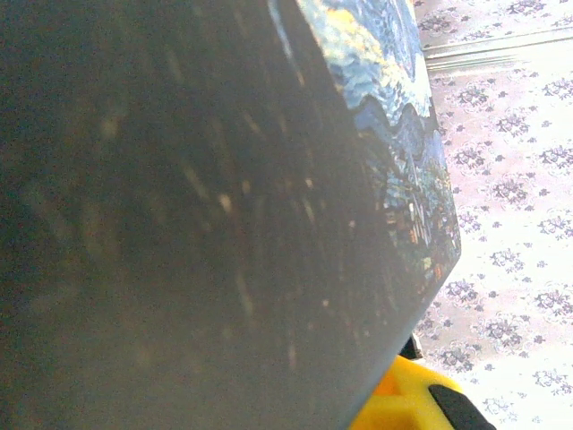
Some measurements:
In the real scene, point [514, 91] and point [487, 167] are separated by 143 mm, point to point.
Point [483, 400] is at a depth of 554 mm.
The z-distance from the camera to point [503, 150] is 605 mm.
